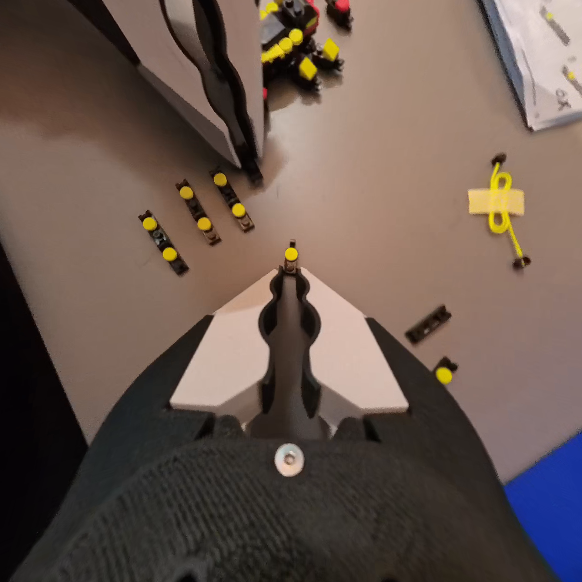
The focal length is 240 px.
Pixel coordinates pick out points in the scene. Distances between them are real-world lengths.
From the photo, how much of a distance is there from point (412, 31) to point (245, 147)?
0.473 feet

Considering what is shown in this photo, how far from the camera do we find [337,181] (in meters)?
0.162

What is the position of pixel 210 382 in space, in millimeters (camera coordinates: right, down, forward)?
(-23, 26, 69)

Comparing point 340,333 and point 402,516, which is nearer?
point 402,516

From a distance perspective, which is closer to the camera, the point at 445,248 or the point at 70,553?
the point at 70,553

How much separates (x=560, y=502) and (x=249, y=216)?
222 millimetres

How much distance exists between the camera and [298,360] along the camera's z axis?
5.95 inches

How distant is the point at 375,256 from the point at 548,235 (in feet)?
0.359

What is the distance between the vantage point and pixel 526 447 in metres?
0.143

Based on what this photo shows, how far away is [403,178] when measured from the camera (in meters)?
0.161

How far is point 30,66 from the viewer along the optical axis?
0.175m

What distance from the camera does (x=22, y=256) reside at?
0.529 feet

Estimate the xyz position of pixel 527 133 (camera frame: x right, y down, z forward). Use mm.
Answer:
(156, -104, 161)

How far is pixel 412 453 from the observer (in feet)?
0.178

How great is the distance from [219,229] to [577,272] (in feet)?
0.746

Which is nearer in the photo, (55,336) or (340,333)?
(340,333)

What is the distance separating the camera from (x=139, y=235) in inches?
6.35

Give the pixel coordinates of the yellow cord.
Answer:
(501,204)
